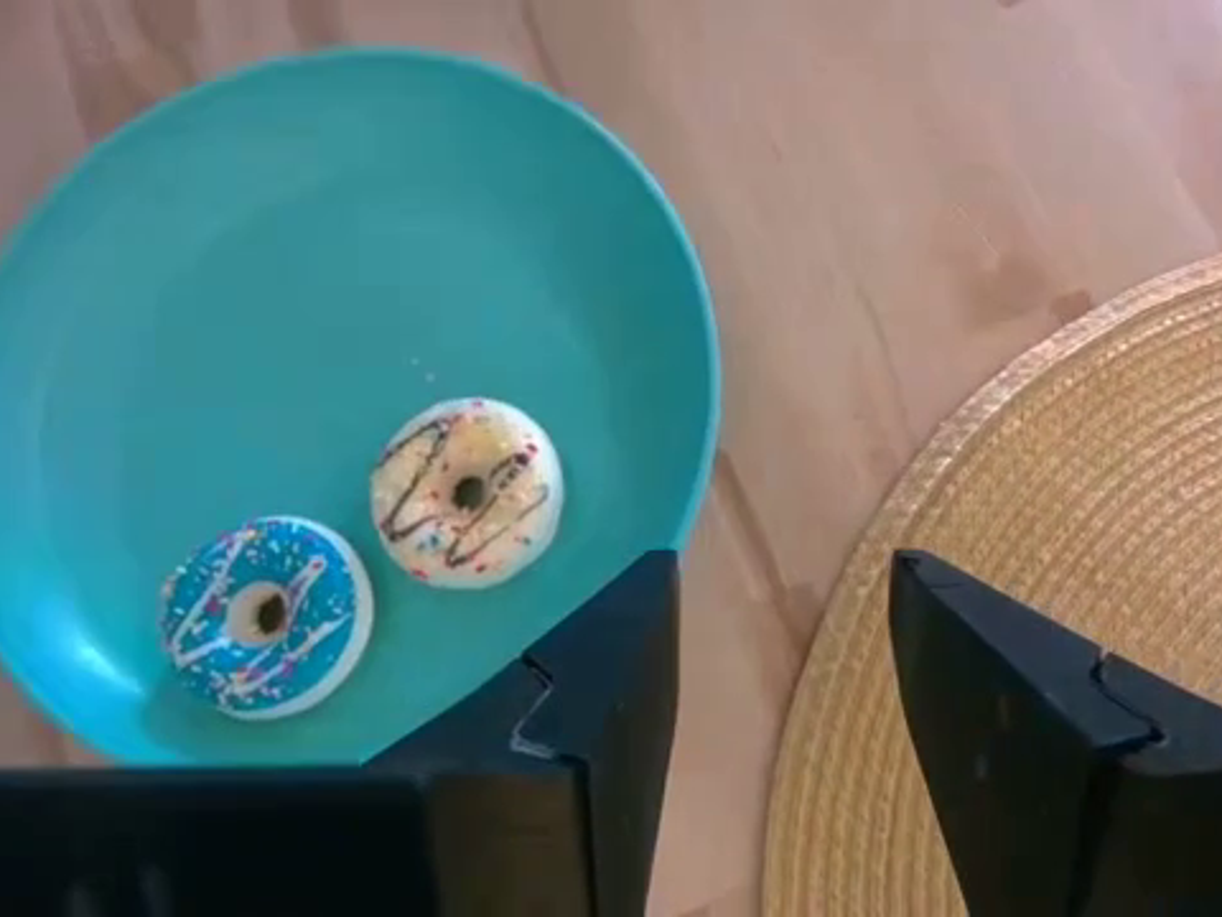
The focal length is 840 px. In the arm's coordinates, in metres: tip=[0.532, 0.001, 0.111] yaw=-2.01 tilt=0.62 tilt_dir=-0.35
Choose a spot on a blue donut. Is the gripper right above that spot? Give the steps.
Blue donut: at (263, 612)
Going straight down, the gripper lands at: (791, 640)
Offset right in the image: about -0.130 m
Offset up in the image: about 0.005 m
Image right, in the arm's axes = (cos(yaw), sin(yaw)) = (cos(-2.01), sin(-2.01)) = (-0.425, -0.905)
Image up, in the arm's axes = (-sin(yaw), cos(yaw)) = (0.905, -0.425)
Move = offset right * image right + offset up * image up = -0.130 * (-0.425, -0.905) + 0.005 * (0.905, -0.425) = (0.060, 0.116) m
New position = tip + move = (0.532, 0.001) + (0.060, 0.116) = (0.592, 0.117) m
Length of the move = sqrt(0.060^2 + 0.116^2) = 0.131 m
Lined up (within 0.02 m)? 0.131 >= 0.02, so no
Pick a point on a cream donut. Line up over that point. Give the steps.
Cream donut: at (467, 492)
Going straight down, the gripper lands at: (791, 640)
Offset right in the image: about -0.079 m
Offset up in the image: about 0.035 m
Image right, in the arm's axes = (cos(yaw), sin(yaw)) = (cos(-2.01), sin(-2.01)) = (-0.425, -0.905)
Image up, in the arm's axes = (-sin(yaw), cos(yaw)) = (0.905, -0.425)
Move = offset right * image right + offset up * image up = -0.079 * (-0.425, -0.905) + 0.035 * (0.905, -0.425) = (0.065, 0.057) m
New position = tip + move = (0.532, 0.001) + (0.065, 0.057) = (0.597, 0.058) m
Length of the move = sqrt(0.065^2 + 0.057^2) = 0.086 m
Already lined up (within 0.02 m)? 0.086 >= 0.02, so no
